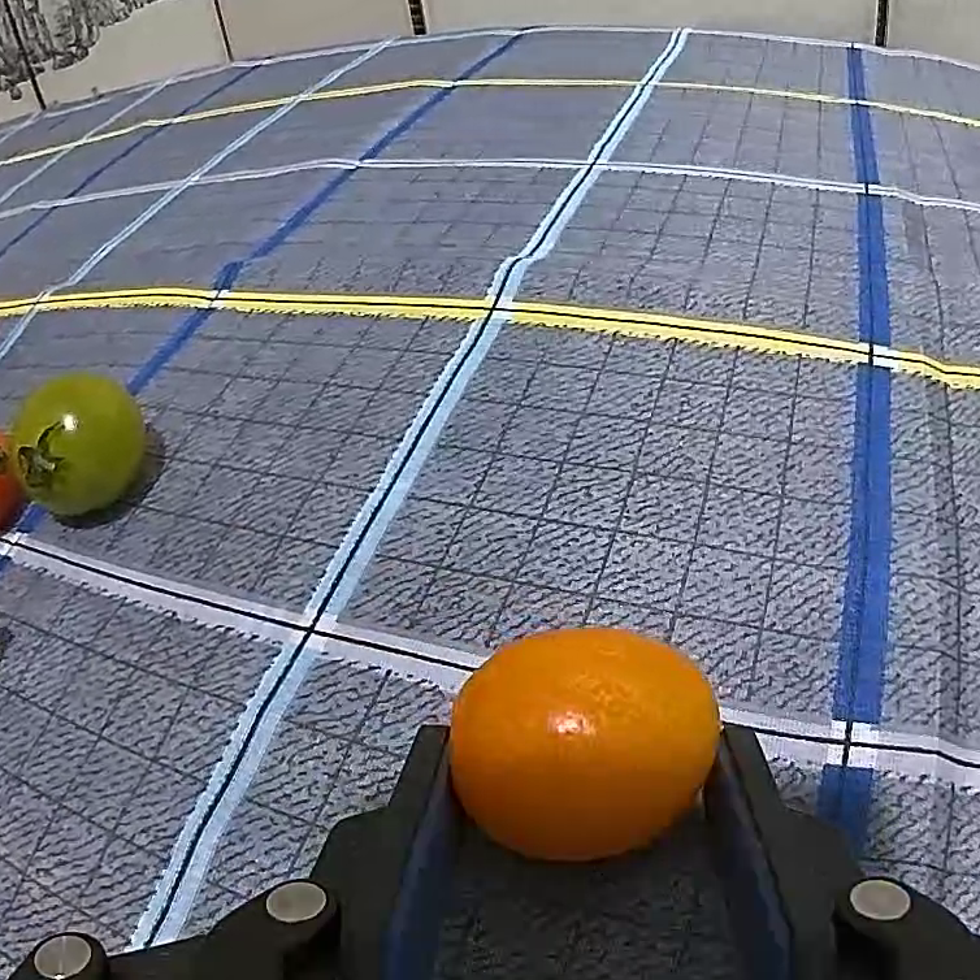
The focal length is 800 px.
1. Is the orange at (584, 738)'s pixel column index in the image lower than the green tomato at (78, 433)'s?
no
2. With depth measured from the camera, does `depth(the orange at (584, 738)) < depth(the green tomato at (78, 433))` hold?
yes
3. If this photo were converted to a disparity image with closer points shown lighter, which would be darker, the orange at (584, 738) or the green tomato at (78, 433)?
the green tomato
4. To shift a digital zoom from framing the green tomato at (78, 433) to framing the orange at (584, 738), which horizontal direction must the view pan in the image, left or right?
right
